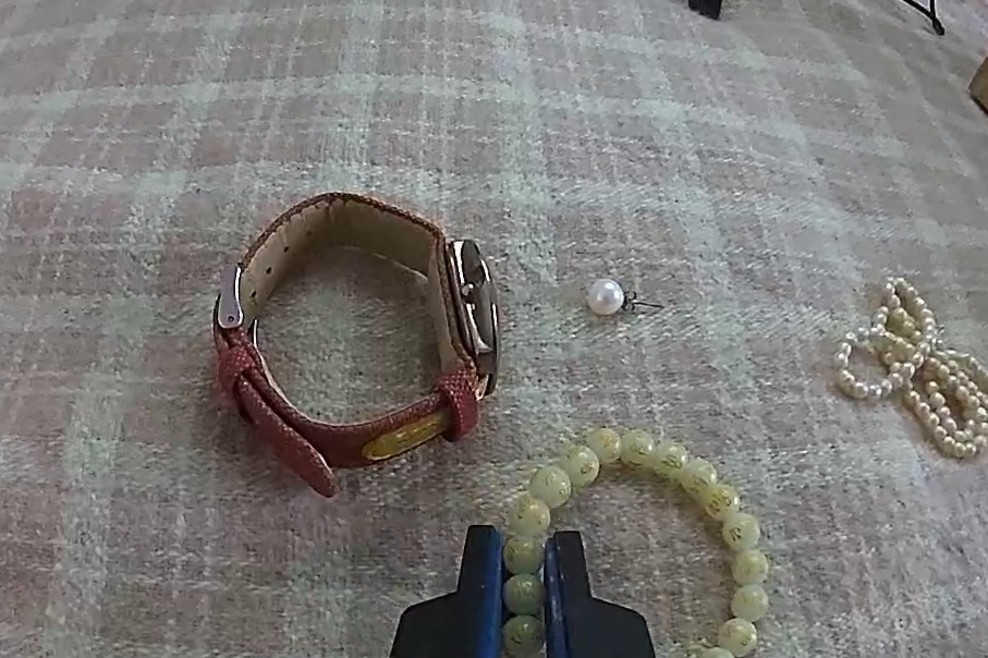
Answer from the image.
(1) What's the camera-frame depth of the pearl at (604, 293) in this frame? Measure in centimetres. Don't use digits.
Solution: Fifteen centimetres.
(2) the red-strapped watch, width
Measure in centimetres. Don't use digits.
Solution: Six centimetres.
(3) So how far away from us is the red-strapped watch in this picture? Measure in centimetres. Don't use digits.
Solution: Fourteen centimetres.
